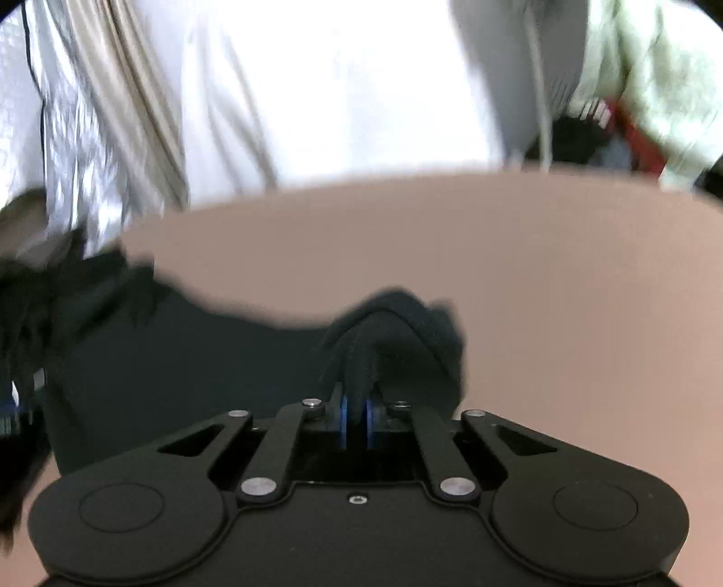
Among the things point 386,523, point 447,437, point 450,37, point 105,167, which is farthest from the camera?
point 105,167

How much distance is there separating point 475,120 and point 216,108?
514 millimetres

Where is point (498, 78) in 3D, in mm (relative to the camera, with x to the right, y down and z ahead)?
(294, -492, 548)

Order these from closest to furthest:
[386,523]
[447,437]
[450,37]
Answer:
1. [386,523]
2. [447,437]
3. [450,37]

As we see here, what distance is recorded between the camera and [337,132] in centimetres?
54.1

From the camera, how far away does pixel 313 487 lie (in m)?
0.059

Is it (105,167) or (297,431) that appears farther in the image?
(105,167)

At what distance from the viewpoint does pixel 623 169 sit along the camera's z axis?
49.9 centimetres

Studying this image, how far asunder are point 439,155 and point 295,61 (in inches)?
12.39

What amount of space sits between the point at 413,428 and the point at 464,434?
0.045ft

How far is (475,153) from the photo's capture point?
1.690 feet

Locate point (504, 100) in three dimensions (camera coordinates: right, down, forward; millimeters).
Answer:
(313, -452, 576)

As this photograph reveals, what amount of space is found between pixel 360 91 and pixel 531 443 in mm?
595

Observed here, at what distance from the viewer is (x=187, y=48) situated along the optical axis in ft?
1.739

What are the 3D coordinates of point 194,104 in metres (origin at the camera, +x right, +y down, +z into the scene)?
(-0.382, -0.480, 0.615)

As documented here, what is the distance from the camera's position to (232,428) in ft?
0.256

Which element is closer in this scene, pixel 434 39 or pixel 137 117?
pixel 434 39

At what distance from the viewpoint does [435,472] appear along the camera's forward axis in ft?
0.202

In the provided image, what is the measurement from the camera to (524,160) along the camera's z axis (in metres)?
0.654

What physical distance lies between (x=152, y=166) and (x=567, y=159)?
124.9cm

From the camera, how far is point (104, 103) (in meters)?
0.717

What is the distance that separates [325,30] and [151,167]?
83.9 cm
